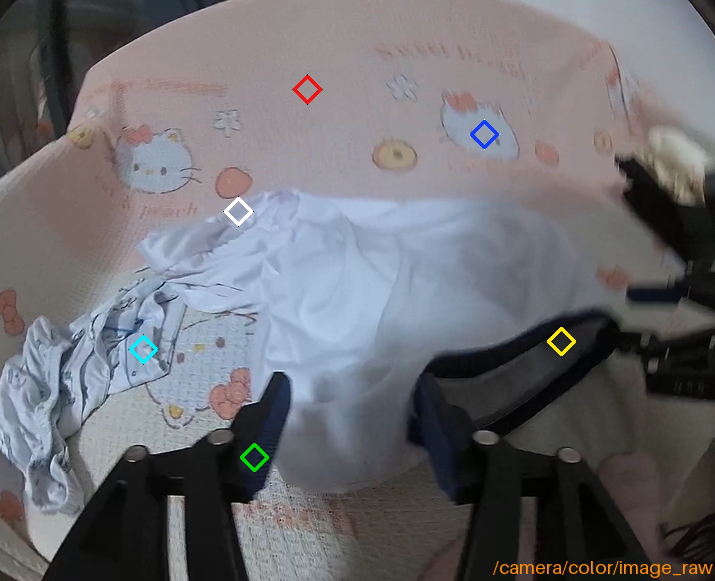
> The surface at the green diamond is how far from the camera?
Approximately 7.0 cm.
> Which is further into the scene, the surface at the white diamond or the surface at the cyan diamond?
Looks like the surface at the white diamond.
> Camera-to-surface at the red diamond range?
41.7 cm, roughly.
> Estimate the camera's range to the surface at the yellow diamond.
It's about 17.6 cm away.
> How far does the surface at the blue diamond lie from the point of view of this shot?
44.9 cm, roughly.
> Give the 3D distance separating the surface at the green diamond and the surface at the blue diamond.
Close to 56.0 cm.
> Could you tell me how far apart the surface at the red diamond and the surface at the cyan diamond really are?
It's about 45.3 cm.
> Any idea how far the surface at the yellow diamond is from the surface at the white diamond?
About 39.6 cm, straight-line.
